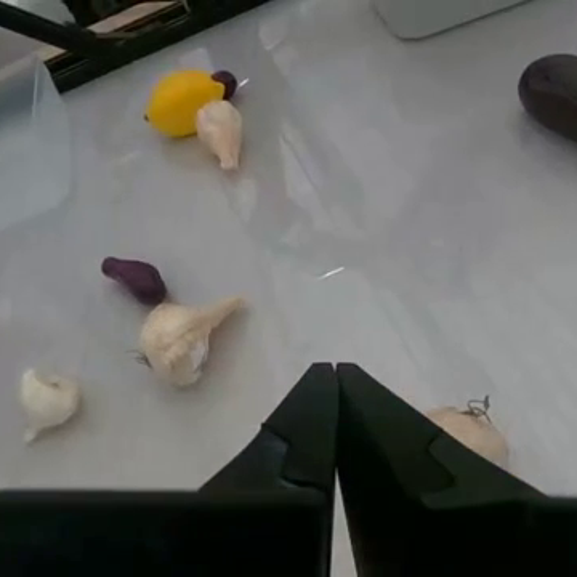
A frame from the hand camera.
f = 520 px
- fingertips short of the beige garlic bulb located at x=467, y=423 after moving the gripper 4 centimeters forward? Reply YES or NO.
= YES
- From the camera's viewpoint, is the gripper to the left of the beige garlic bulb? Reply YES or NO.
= YES
